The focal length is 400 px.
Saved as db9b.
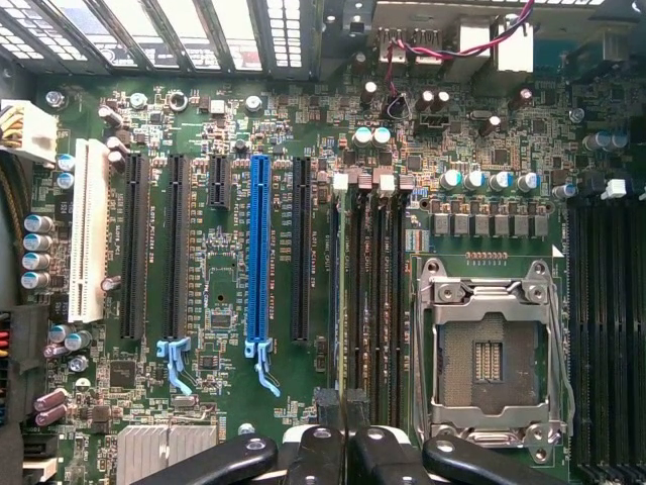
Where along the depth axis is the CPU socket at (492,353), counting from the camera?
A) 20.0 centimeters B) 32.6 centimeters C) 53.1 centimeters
A

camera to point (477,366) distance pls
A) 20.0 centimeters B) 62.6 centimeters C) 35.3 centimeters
A

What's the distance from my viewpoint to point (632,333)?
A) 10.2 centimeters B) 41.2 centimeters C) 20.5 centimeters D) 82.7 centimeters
C

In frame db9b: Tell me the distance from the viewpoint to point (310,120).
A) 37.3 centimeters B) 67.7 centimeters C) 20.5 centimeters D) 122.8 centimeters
C

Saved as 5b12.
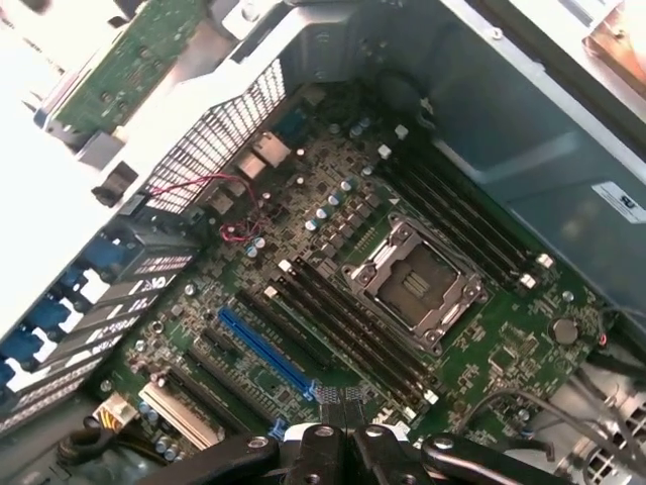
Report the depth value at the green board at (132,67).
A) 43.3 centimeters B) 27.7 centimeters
B

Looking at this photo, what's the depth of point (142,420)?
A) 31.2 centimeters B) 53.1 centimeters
A

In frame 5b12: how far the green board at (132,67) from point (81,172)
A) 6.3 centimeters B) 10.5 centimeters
B

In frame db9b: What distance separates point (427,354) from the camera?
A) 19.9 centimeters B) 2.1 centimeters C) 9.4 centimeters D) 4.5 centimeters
A

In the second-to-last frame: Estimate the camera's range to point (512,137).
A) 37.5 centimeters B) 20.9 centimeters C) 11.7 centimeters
B

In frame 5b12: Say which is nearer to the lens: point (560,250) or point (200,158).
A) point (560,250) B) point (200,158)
B

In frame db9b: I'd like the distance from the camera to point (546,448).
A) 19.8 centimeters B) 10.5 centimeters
A

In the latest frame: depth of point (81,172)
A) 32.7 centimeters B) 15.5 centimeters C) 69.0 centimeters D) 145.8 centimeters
A

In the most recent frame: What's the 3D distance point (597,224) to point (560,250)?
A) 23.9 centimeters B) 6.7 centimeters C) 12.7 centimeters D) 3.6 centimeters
B

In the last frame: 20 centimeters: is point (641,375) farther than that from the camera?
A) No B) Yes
B

